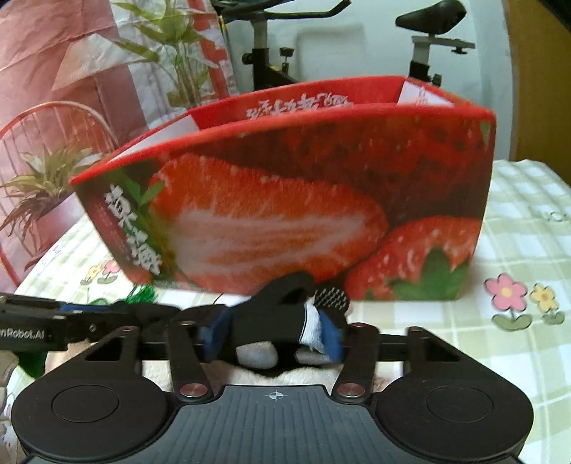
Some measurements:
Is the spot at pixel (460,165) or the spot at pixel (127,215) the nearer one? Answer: I'd say the spot at pixel (460,165).
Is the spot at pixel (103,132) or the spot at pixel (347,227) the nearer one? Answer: I'd say the spot at pixel (347,227).
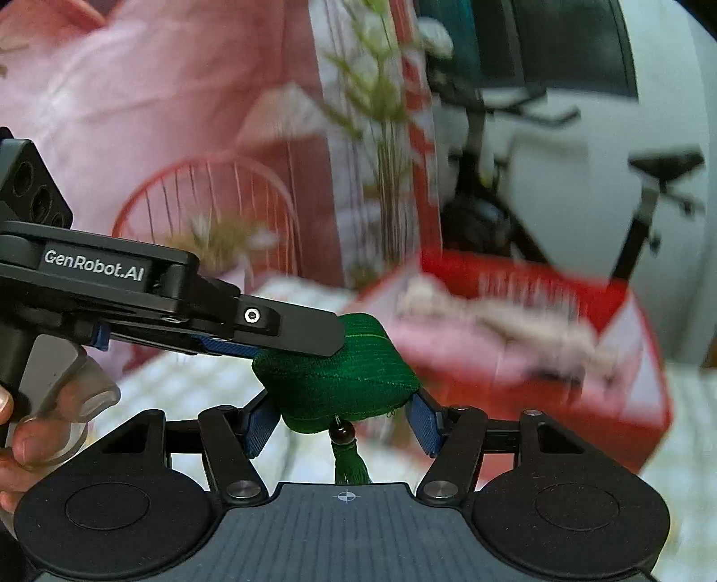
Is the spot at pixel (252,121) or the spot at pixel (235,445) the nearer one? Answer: I'd say the spot at pixel (235,445).
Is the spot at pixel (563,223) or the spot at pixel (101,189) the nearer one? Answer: I'd say the spot at pixel (101,189).
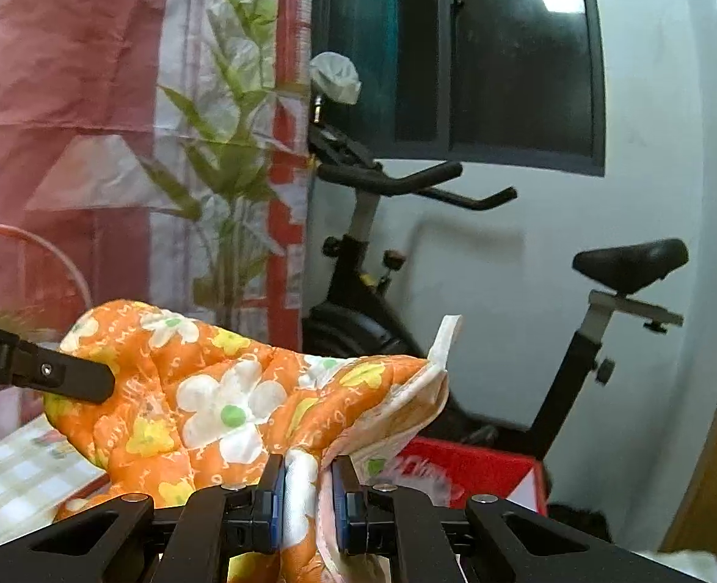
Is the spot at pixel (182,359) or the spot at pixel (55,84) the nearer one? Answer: I'd say the spot at pixel (182,359).
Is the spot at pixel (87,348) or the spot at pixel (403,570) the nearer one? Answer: I'd say the spot at pixel (403,570).
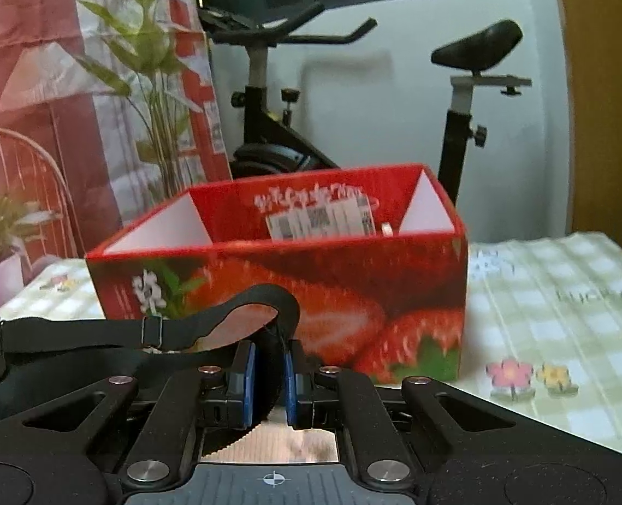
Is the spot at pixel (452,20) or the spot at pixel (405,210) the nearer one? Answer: I'd say the spot at pixel (405,210).
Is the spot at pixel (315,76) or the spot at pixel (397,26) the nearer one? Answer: I'd say the spot at pixel (397,26).
